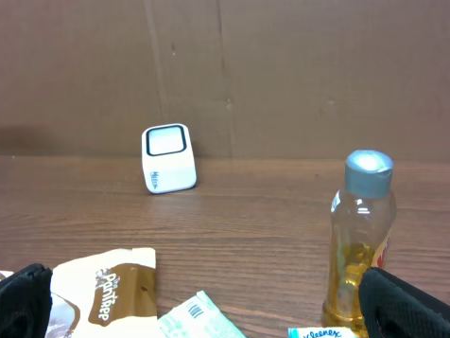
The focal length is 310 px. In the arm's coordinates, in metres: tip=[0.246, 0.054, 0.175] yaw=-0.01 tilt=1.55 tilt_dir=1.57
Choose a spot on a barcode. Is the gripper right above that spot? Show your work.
Barcode: at (195, 311)
Going straight down, the gripper lands: below the picture
Offset right in the picture ≈ -0.035 m
Offset up in the picture ≈ 0.131 m
Picture right, in the arm's axes = (cos(yaw), sin(yaw)) = (cos(-0.01), sin(-0.01)) = (1.000, -0.010)
Picture up, in the arm's axes = (-sin(yaw), cos(yaw)) = (0.010, 1.000)
Move = offset right × picture right + offset up × picture up = -0.035 × (1.000, -0.010) + 0.131 × (0.010, 1.000) = (-0.034, 0.131) m
Target = tip + move = (0.246, 0.054) + (-0.034, 0.131) = (0.212, 0.185) m
Distance to move = √((-0.034)² + 0.131²) = 0.135 m
Lined up (within 0.02 m)? 0.135 ≥ 0.02, so no
